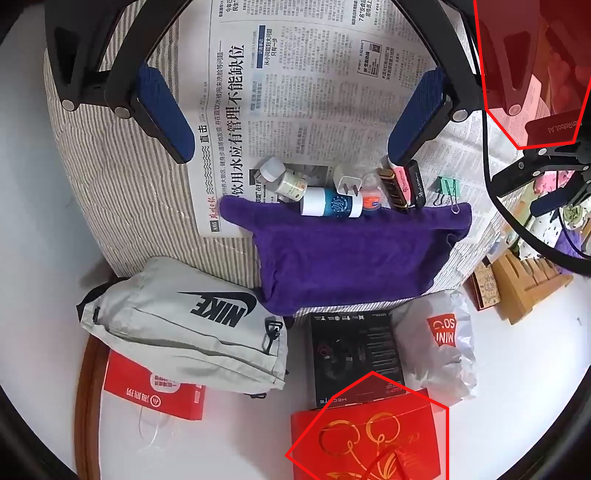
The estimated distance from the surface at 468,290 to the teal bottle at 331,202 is 84.1 cm.
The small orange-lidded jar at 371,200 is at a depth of 28.0 cm.
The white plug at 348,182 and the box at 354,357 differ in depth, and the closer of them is the white plug.
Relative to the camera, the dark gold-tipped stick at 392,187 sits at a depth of 27.3 cm.
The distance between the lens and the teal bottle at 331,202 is 26.6 cm.
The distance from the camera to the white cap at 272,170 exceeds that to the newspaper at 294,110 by 3.7 cm.
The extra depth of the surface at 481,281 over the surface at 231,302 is 27.8 cm.
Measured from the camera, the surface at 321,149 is 25.2 cm away.
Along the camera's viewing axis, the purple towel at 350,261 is 38.3 cm out.
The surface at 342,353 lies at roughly 43.7 cm from the camera.
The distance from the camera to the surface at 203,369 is 32.2 cm.
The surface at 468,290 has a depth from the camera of 68.5 cm.
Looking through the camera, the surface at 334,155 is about 25.7 cm away.
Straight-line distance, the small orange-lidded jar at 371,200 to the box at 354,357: 35.6 cm.
